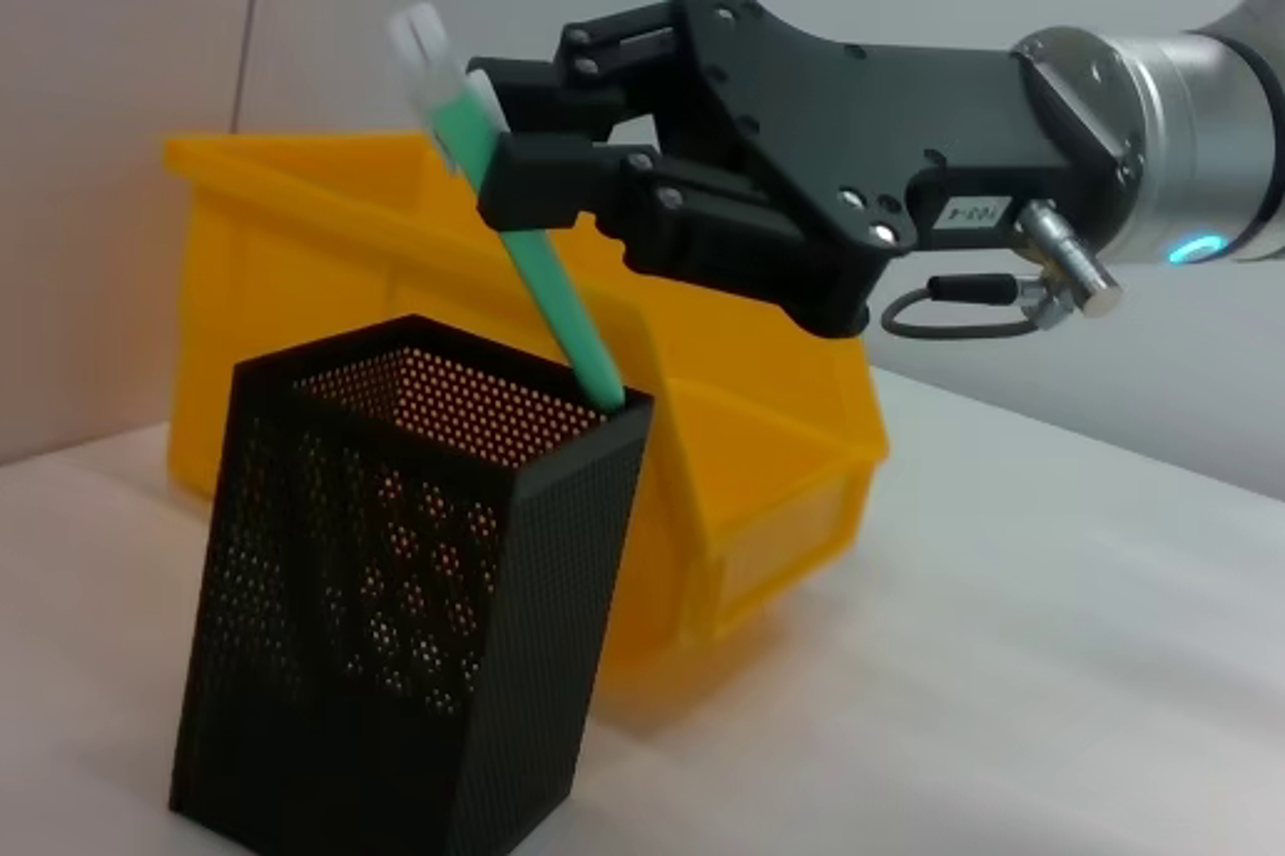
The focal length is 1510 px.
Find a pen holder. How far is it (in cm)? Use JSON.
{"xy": [422, 496], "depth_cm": 31.0}
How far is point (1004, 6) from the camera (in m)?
0.840
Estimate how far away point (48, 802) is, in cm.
34.5
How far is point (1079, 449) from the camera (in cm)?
79.1
